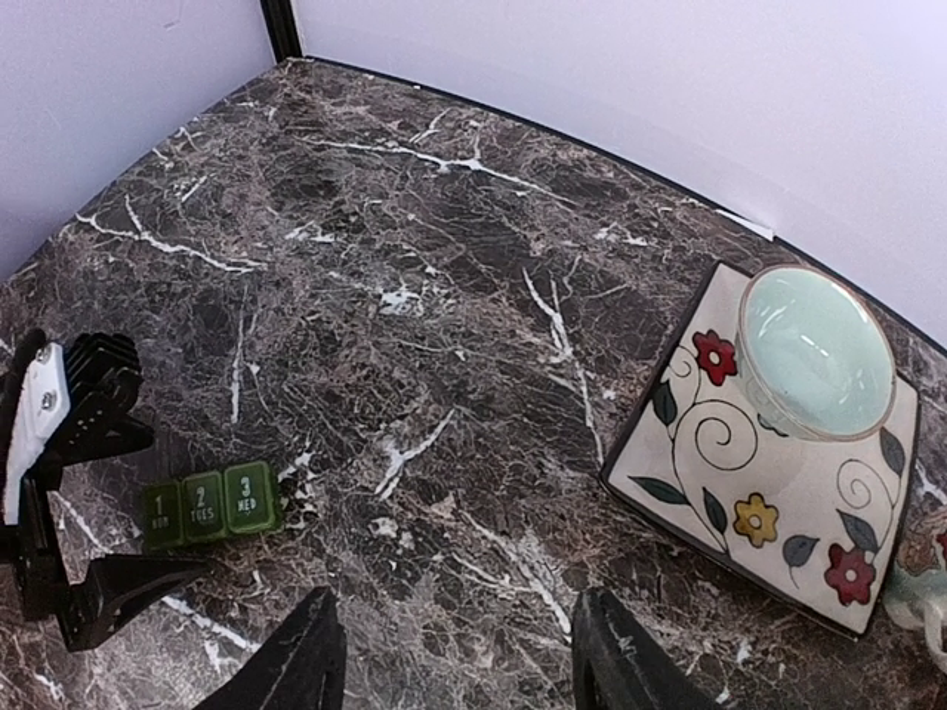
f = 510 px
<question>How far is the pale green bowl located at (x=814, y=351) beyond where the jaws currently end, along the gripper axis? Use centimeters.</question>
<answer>Around 19.1 cm forward.</answer>
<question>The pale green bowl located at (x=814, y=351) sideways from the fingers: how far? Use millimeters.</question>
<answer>Maybe 232 mm to the right.</answer>
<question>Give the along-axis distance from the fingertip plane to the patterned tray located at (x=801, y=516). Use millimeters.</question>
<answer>Still 127 mm.</answer>
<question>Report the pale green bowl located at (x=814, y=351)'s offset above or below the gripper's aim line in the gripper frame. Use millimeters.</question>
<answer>The gripper should go 30 mm down.</answer>
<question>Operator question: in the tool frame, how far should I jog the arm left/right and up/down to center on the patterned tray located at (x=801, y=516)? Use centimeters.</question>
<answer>It's 21.2 cm to the right and 11.3 cm down.</answer>
